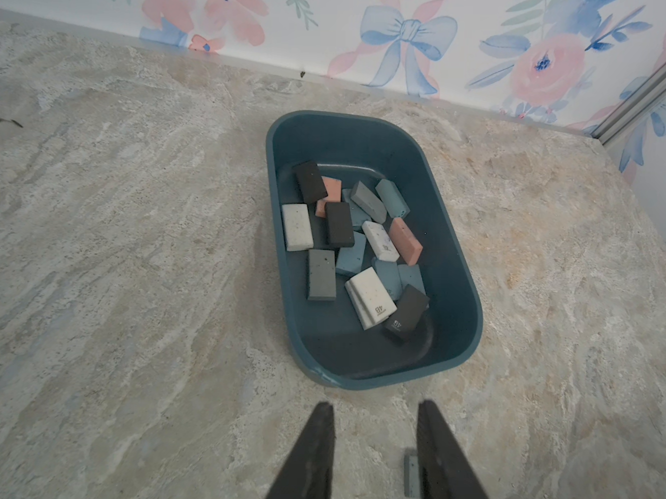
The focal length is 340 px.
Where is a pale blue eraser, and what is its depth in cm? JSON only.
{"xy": [386, 188], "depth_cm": 38.1}
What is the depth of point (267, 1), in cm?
41.1
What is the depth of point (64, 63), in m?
0.338
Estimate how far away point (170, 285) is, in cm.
27.0
